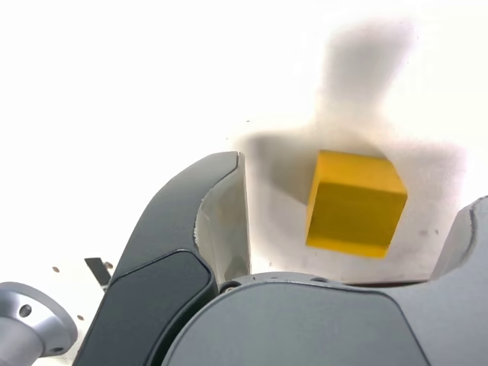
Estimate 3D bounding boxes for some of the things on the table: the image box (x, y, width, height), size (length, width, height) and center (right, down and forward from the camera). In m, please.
yellow cube: [307, 151, 100, 107], [0.042, 0.040, 0.040], [0.057, 0.009, 0.164] m

